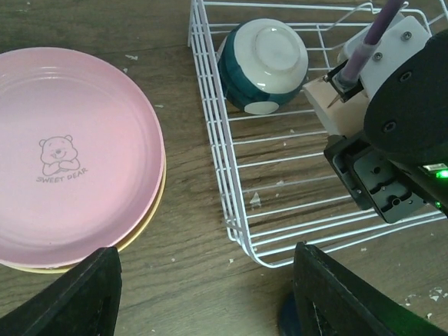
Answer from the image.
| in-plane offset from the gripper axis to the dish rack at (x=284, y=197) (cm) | right by 10, down by 14 |
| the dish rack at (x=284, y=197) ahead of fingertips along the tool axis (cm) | 26 |
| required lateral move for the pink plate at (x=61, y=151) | left |
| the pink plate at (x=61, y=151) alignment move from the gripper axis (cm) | left by 14, down by 5 |
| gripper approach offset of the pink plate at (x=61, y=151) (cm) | 19 |
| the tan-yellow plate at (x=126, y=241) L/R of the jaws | left |
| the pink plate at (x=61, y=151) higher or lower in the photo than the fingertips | higher |
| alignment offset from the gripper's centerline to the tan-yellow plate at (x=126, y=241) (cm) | left by 8, down by 13 |
